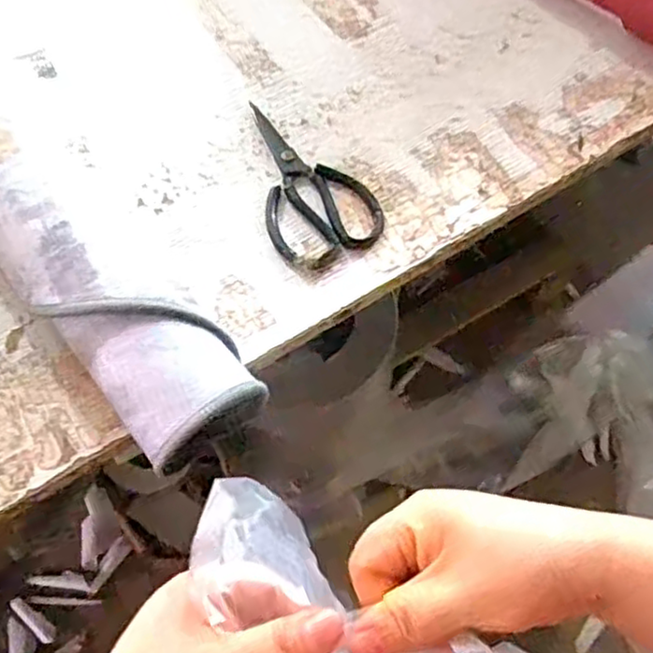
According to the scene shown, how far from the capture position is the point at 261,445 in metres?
1.155

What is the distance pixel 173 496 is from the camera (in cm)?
109.5

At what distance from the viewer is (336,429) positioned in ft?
4.003

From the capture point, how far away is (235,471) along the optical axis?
44.18 inches

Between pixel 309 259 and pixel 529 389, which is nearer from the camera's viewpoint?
pixel 309 259

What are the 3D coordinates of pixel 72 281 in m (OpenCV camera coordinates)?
(-0.185, -0.033, 0.509)

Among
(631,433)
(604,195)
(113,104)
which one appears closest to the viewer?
(113,104)

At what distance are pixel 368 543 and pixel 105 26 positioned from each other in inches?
28.23

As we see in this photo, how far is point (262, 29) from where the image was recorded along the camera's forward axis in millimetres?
771

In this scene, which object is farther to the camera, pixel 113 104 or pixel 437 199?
pixel 113 104

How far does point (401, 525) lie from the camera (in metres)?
0.299

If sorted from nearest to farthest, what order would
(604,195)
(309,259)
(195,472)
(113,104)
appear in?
(309,259), (113,104), (195,472), (604,195)

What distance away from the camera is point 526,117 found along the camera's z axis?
2.289 ft

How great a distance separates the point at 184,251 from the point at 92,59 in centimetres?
29.2

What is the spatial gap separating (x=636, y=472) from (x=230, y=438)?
732mm

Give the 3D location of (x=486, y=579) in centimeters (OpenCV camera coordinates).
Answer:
(6.4, 10.2, 28.0)

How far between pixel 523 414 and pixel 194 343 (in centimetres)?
94.7

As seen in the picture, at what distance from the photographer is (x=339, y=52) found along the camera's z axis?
0.752m

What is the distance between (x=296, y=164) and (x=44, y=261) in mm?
256

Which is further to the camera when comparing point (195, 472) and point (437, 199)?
point (195, 472)

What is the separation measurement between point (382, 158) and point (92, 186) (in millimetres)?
281

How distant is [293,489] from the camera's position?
1.175 meters

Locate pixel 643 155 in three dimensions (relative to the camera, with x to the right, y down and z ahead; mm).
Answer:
(723, -390, 1594)
